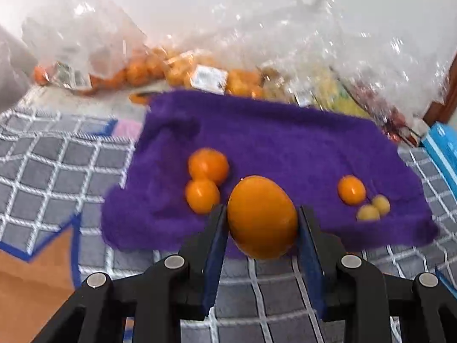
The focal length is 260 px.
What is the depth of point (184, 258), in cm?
7.7
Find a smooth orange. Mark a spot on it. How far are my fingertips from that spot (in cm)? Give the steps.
Where the fingertips would meet: at (260, 214), depth ~ 13.1 cm
Smooth orange: at (261, 215), depth ~ 10.5 cm
Forward = object depth - fingertip depth = 10.5 - 13.1 = -2.6 cm
Right of the fingertips ~ 0.0 cm
Down from the fingertips ~ -0.6 cm
Straight-line distance = sqrt(forward**2 + right**2 + down**2) = sqrt((-2.6)**2 + 0.0**2 + (-0.6)**2) = 2.7 cm
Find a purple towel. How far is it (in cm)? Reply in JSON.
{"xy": [287, 139], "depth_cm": 37.0}
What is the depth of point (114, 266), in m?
0.17
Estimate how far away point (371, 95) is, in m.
0.45
